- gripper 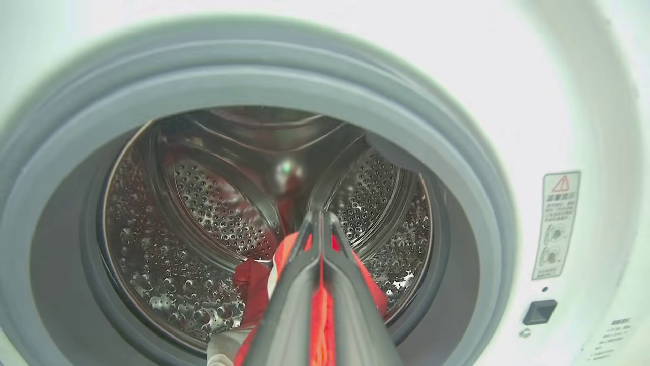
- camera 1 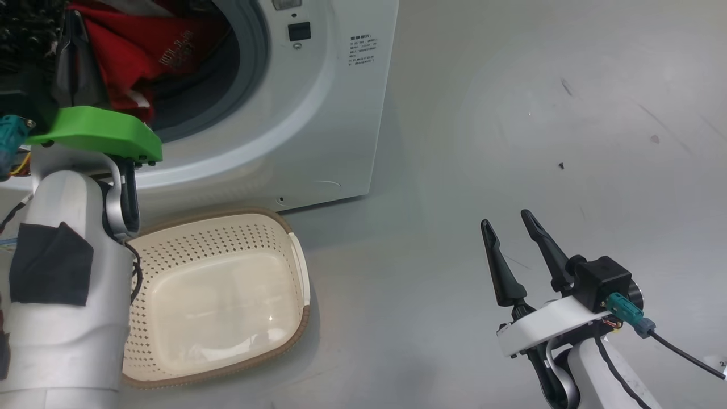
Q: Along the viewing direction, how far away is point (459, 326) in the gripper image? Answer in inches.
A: 5.6
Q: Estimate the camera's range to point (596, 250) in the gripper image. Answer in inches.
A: 4.8
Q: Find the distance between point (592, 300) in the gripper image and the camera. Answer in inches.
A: 5.3
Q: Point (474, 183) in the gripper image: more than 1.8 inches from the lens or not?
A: yes
